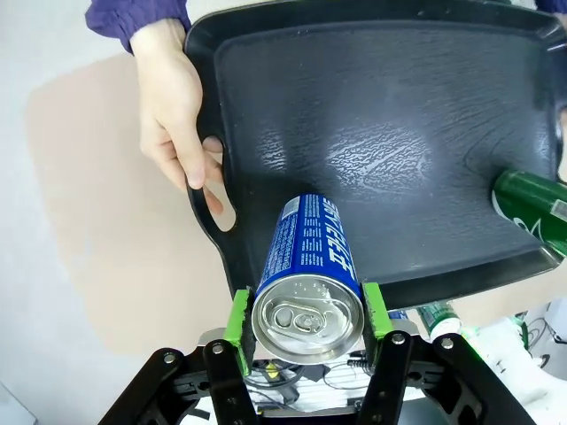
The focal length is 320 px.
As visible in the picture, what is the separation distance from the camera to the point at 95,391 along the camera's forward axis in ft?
5.43

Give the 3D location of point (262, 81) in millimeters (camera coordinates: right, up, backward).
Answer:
(-18, 122, -273)

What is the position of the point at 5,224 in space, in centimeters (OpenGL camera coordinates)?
(-113.3, -3.2, -95.9)

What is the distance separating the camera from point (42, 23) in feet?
1.39

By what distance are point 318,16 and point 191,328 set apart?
0.56 meters

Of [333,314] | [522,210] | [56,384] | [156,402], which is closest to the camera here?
[156,402]

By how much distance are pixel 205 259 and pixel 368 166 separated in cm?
33.5

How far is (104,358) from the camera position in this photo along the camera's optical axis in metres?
1.48

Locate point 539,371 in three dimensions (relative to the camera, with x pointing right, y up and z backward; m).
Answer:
(0.620, -0.374, -0.523)

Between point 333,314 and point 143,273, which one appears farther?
point 143,273

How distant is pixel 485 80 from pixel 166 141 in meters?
0.31

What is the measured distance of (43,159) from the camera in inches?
18.37

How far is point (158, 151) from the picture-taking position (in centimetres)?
26.1

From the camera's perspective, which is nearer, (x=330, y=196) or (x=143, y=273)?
(x=330, y=196)

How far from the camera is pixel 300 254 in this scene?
0.484 ft

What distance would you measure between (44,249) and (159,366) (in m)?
1.31

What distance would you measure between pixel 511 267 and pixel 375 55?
0.904 ft

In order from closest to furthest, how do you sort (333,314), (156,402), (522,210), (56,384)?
(156,402)
(333,314)
(522,210)
(56,384)

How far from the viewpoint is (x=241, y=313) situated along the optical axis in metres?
0.13

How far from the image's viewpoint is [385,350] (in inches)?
3.79

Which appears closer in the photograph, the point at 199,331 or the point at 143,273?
the point at 143,273

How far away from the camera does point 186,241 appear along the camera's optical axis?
512 millimetres

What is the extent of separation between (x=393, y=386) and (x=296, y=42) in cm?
27.3
